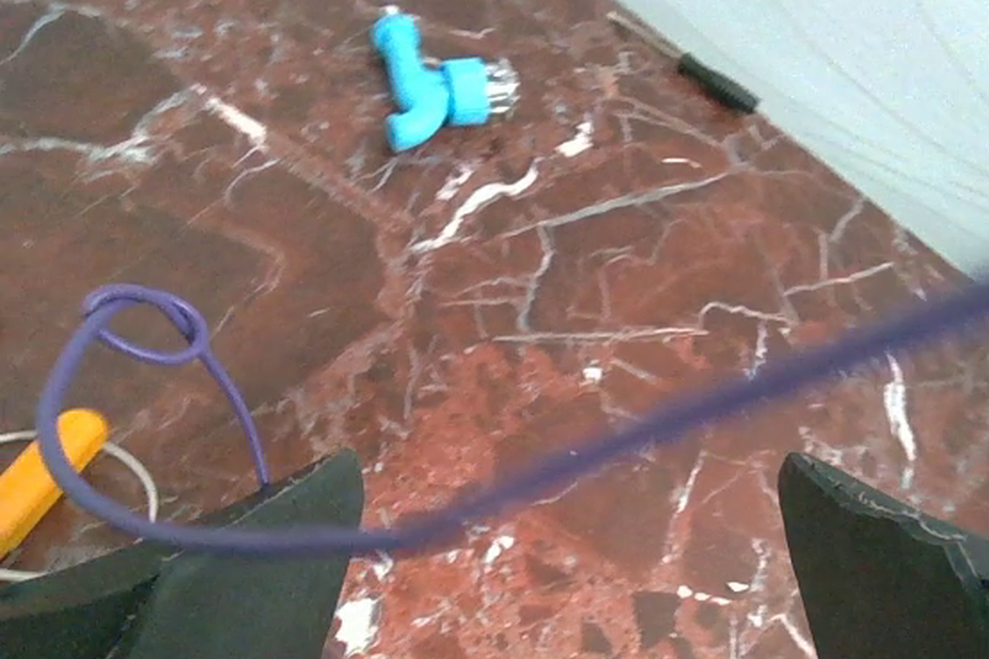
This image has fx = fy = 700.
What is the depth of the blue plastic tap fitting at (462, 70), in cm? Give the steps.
Actual size ≈ 6.8 cm
Edge pixels: (391, 81), (506, 64)
Size in the image = √((506 − 391)² + (81 − 64)²) = 116 px
Distance from the camera = focal length × actual size / size in the image = 700 × 6.8 / 116 = 41.0 cm
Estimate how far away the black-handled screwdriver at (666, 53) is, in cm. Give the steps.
Actual size ≈ 14.6 cm
Edge pixels: (608, 17), (756, 110)
Size in the image = √((756 − 608)² + (110 − 17)²) = 175 px
Distance from the camera = focal length × actual size / size in the image = 700 × 14.6 / 175 = 58.4 cm
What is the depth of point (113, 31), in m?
0.363
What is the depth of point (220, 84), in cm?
37.3
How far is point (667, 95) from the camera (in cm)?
55.0
